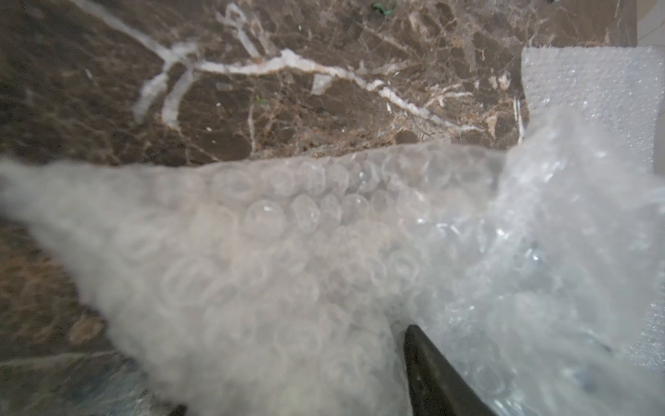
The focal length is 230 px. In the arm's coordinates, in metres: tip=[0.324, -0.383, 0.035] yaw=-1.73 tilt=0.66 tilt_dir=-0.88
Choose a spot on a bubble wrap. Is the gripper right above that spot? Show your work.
Bubble wrap: at (599, 78)
Spot straight below the gripper: (310, 319)
Error right in the image ≈ 0.305 m
Error up in the image ≈ 0.170 m
Image right, in the arm's axes = (cos(yaw), sin(yaw)) = (cos(-1.73), sin(-1.73)) = (-0.159, -0.987)
Image up, in the arm's axes = (-sin(yaw), cos(yaw)) = (0.987, -0.159)
Move = error right * image right + error up * image up = 0.305 * (-0.159, -0.987) + 0.170 * (0.987, -0.159) = (0.119, -0.328) m
Goal = tip + move = (0.324, -0.383) + (0.119, -0.328) = (0.443, -0.711) m
Distance to move = sqrt(0.119^2 + (-0.328)^2) = 0.349 m
Lined up (within 0.02 m)? 0.349 >= 0.02, so no
